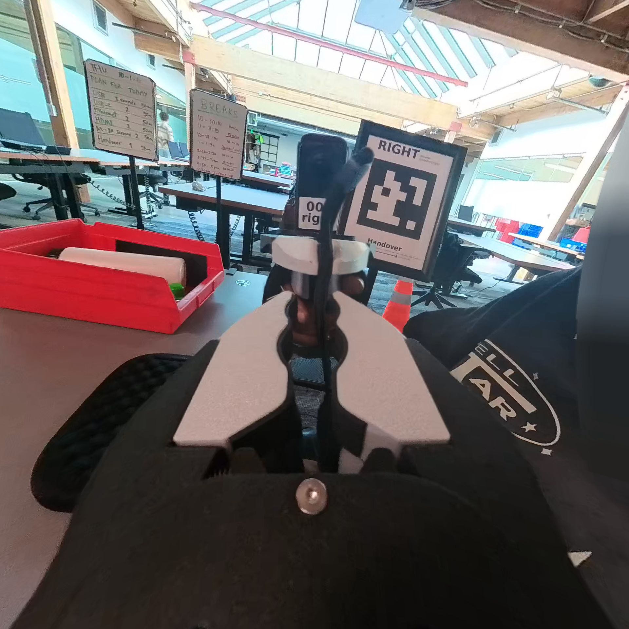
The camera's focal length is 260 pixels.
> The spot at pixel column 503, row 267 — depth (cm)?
~429.6cm
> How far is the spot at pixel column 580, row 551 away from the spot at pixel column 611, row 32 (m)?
~5.795m
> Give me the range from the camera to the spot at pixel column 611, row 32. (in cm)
~319.3cm
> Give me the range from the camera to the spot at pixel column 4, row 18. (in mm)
~3714mm
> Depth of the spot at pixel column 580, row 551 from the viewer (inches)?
~6.6in
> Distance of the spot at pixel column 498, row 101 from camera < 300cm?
no
